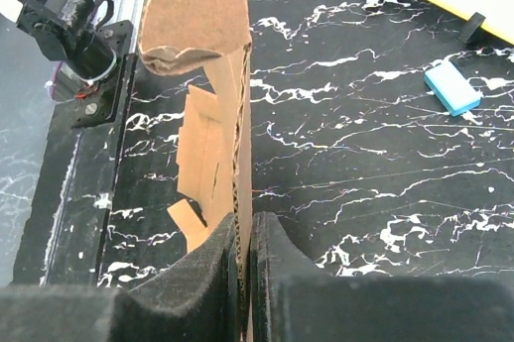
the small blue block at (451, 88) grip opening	3 cm
